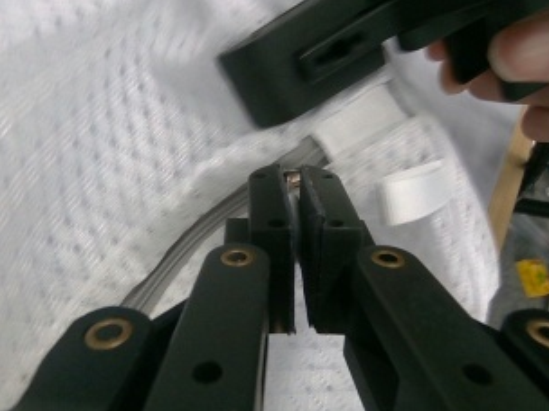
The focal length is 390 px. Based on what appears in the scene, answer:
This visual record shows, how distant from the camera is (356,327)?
7.6cm

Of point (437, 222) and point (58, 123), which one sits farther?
point (437, 222)

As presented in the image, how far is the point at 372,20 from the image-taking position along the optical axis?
101mm

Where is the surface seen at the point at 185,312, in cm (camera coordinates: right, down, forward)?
(-1.4, 1.7, 6.1)

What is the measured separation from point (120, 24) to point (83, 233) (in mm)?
81

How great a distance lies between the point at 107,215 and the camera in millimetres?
122

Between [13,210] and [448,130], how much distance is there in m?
0.211

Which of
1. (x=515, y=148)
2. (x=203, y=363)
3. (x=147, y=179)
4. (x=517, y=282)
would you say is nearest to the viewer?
(x=203, y=363)

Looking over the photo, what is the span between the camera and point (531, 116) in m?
0.151

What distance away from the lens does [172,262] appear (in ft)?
0.381

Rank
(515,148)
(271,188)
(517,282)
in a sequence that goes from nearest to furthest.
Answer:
(271,188), (515,148), (517,282)

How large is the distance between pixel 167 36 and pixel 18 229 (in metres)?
0.088

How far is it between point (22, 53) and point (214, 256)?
0.352ft

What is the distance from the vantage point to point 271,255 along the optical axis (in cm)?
8.6

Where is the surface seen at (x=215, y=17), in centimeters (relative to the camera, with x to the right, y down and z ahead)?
(-2.4, -7.8, 16.2)

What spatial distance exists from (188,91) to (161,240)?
6.1cm

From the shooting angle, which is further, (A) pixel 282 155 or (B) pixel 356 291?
(A) pixel 282 155

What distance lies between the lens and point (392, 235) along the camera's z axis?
160 millimetres

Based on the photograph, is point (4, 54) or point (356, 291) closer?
point (356, 291)

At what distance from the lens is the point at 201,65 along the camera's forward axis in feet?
0.499

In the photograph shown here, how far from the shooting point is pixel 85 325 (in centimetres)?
6.0

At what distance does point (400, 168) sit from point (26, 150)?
13.1cm

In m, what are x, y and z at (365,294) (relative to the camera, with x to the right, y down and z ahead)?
(0.016, 0.016, 0.069)
